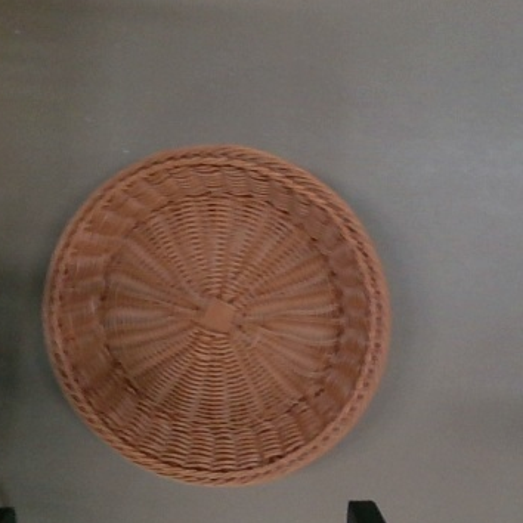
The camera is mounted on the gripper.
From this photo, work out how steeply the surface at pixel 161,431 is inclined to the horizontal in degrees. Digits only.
49
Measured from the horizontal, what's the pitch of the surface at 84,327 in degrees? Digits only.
56
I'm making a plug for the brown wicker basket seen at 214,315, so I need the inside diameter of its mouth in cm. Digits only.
27
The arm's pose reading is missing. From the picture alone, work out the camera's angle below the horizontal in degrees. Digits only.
84
